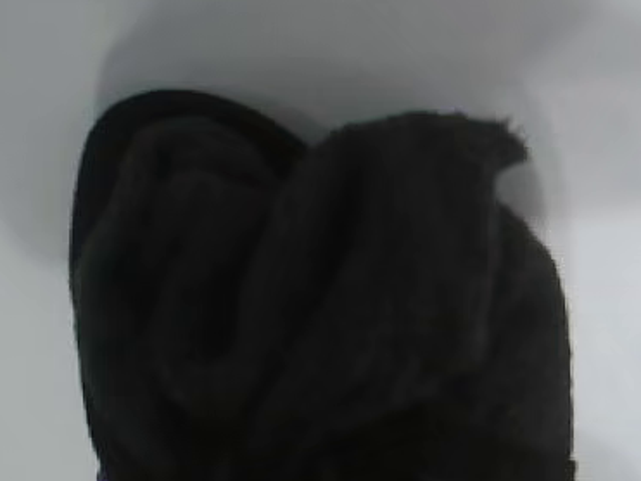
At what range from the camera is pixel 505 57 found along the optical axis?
135mm

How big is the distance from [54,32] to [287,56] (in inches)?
1.52

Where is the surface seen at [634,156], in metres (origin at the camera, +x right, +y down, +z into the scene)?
(0.050, -0.013, 0.146)

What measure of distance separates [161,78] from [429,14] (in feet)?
0.142

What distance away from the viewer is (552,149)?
0.145 meters

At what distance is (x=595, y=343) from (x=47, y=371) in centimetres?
10.1

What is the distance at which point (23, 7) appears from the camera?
14.1cm

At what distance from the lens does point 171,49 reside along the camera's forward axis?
5.52 inches

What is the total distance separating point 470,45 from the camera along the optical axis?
134 mm

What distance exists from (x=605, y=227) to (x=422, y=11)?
4.9 cm

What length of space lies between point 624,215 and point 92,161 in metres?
0.088

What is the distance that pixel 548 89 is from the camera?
0.139 metres

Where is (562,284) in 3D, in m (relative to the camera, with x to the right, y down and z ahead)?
(0.041, 0.008, 0.155)

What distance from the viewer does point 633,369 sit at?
0.528 ft

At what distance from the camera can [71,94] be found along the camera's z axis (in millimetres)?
146

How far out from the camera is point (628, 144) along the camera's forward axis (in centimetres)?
14.5

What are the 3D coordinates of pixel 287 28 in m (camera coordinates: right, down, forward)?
(-0.005, -0.032, 0.136)
